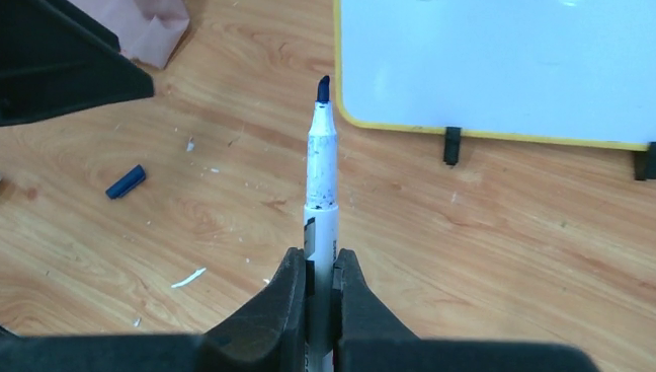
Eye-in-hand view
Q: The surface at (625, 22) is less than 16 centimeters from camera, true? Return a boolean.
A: False
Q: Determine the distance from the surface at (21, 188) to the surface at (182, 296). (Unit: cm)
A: 22.7
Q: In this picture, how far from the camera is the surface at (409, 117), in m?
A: 0.378
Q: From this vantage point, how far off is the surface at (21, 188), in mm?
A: 460
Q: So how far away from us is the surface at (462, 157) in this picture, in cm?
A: 39.1
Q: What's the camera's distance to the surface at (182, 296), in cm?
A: 38.0
